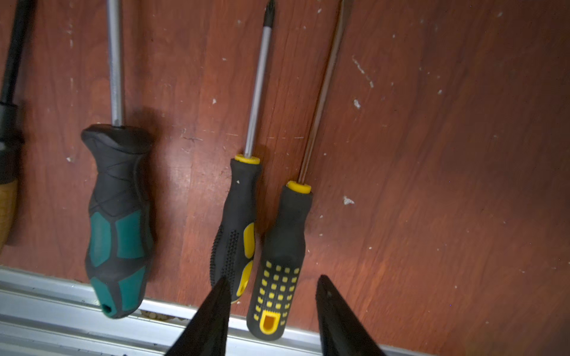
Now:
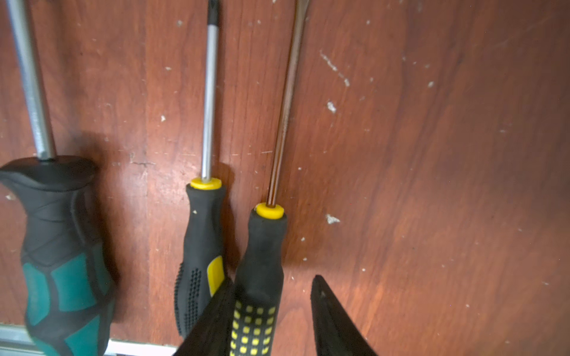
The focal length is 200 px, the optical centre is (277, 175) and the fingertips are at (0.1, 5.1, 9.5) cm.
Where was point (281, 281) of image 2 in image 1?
[304, 248]
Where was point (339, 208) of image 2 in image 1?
[355, 192]
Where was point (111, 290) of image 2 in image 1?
[153, 247]
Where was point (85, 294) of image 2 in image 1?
[137, 246]
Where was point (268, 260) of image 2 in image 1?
[296, 228]
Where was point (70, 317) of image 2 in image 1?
[124, 263]
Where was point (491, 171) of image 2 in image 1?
[484, 169]
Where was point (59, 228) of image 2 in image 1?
[124, 185]
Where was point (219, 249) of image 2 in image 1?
[253, 217]
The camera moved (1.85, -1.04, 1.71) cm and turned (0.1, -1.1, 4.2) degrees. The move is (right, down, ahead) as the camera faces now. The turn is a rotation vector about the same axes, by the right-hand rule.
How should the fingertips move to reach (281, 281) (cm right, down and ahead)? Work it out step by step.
Same point in image 1: (304, 248)
Lens distortion: small
With the camera's turn undone = (304, 248) rotated by (-0.1, 1.1, -4.2) degrees = (313, 246)
Parallax in y = 246 - 281 = -35 px
Pixels from centre = 246 - 175 = 71 px
Depth = (focal length * move down - pixels from centre * move ahead) / parallax = (200 * (-1.04) - 71 * 1.71) / (-35) = (-208 - 121.41) / (-35) = -329.41 / (-35) = 9.4 cm
Right of the camera ~ 0.2 cm
Down from the camera ~ 4.7 cm
Offset = (right, down, depth) - fingertips = (0.2, 4.7, 9.4) - (0.1, 5.1, 9.5) = (0.1, -0.4, -0.1) cm
If I closed now, would that point be between the fingertips? yes
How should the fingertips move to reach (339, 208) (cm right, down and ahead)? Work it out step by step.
Same point in image 1: (355, 192)
Lens distortion: small
With the camera's turn undone = (355, 192) rotated by (-0.1, 1.1, -4.2) degrees = (361, 187)
Parallax in x = 361 - 339 = 22 px
Pixels from centre = 361 - 277 = 84 px
Depth = (focal length * move right - pixels from centre * move ahead) / parallax = (200 * 1.85 - 84 * 1.71) / 22 = (370 - 143.64) / 22 = 226.36 / 22 = 10.3 cm
Right of the camera = (x - centre x) * depth / focal length = (339 - 277) * 10.3 / 200 = 3.2 cm
Down from the camera = (y - centre y) * depth / focal length = (208 - 175) * 10.3 / 200 = 1.7 cm
Offset = (right, down, depth) - fingertips = (3.2, 1.7, 10.3) - (0.1, 5.1, 9.5) = (3.1, -3.4, 0.8) cm
If I closed now, would that point be between the fingertips? no
